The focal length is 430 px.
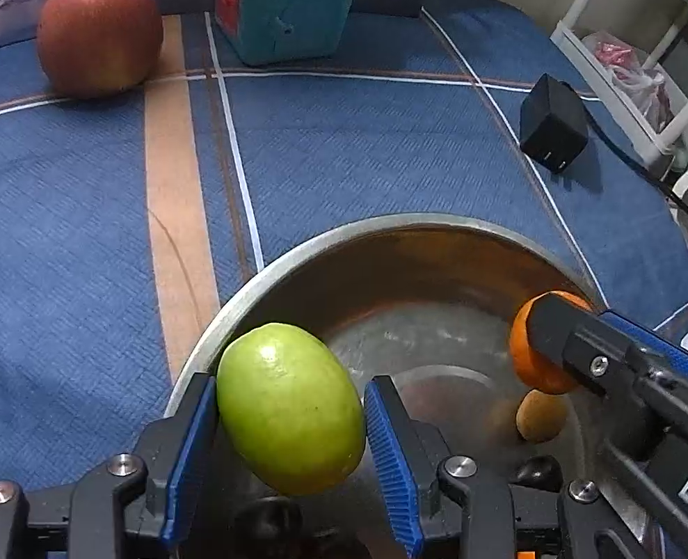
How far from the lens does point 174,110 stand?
0.669 ft

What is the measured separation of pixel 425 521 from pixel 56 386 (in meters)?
0.141

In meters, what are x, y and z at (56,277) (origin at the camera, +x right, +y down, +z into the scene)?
(-0.120, 0.000, 0.150)

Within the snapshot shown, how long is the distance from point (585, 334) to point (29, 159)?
24.8 cm

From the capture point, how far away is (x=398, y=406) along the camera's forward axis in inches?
3.96

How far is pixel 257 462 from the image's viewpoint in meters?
0.101

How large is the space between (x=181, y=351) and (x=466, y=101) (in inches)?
9.81

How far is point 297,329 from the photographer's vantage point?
0.115 metres

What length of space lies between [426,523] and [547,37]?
0.512 m

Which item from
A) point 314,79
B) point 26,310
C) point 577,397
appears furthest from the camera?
point 314,79

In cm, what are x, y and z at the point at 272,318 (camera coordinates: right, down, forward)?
(-2.5, 1.4, 15.1)

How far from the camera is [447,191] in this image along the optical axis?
0.758ft

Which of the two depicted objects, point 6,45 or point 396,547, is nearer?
point 396,547

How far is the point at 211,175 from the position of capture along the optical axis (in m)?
0.191

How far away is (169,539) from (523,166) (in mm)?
283

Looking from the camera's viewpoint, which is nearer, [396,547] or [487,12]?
[396,547]

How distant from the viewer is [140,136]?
19.1 centimetres

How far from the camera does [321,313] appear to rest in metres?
0.170

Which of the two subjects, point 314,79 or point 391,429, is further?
point 314,79

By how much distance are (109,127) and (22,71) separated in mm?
101

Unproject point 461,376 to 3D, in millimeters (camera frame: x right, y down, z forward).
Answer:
(55, 44, 189)

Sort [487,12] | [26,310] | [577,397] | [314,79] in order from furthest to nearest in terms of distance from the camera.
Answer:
[487,12] > [314,79] > [577,397] > [26,310]

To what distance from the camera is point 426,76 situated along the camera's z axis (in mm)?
278
